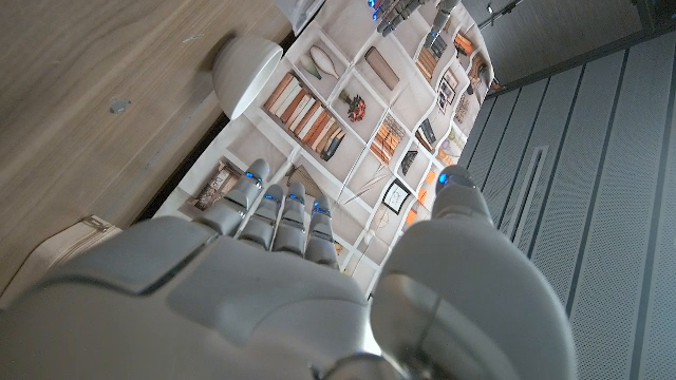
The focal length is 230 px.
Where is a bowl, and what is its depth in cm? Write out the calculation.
Position in the image: (245, 72)
Opposite edges: (219, 103), (262, 38)
Span in pixels = √((262 - 219)² + (103 - 38)²) = 78 px
Actual span ≈ 11.2 cm
Distance = focal length · actual span / span in pixels = 230 · 11.2 / 78 = 33.0 cm
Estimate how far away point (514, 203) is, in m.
1.535
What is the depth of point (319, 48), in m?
0.784
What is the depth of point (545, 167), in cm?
151.8
